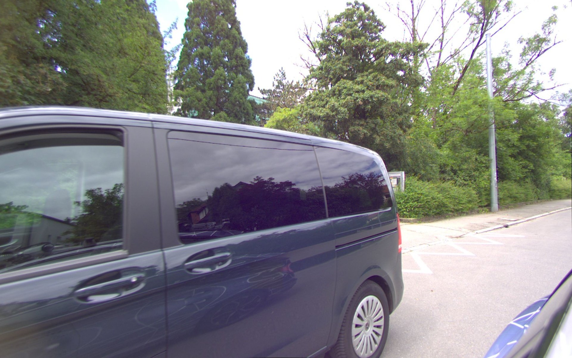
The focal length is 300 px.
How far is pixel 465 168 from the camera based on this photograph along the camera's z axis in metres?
15.3

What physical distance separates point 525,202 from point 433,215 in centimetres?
1181

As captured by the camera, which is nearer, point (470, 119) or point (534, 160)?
point (470, 119)

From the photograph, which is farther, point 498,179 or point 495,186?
point 498,179

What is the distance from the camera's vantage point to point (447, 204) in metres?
12.4

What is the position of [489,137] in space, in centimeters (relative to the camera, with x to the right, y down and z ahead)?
(1206, -216, 1719)

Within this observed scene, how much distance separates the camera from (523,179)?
2017 centimetres

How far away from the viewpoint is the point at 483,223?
35.4ft

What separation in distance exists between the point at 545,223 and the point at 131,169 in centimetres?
1480

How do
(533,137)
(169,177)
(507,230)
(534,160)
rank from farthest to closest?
1. (534,160)
2. (533,137)
3. (507,230)
4. (169,177)

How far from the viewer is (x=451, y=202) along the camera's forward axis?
12.7 m

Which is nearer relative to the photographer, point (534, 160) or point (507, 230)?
point (507, 230)

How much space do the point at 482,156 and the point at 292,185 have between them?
1697 centimetres

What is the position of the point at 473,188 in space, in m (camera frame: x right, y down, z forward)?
(9.27, 0.60, 14.34)

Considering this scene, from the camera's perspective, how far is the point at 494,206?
15.4m

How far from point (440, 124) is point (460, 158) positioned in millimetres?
5009

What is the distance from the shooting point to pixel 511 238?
7.85m

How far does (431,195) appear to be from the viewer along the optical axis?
449 inches

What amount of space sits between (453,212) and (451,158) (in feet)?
14.1

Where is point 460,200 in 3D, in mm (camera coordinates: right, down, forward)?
(8052, 1101, 13360)

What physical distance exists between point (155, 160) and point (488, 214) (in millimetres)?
15561

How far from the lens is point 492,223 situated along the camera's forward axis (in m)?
10.8

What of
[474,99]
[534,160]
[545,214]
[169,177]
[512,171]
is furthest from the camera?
[534,160]
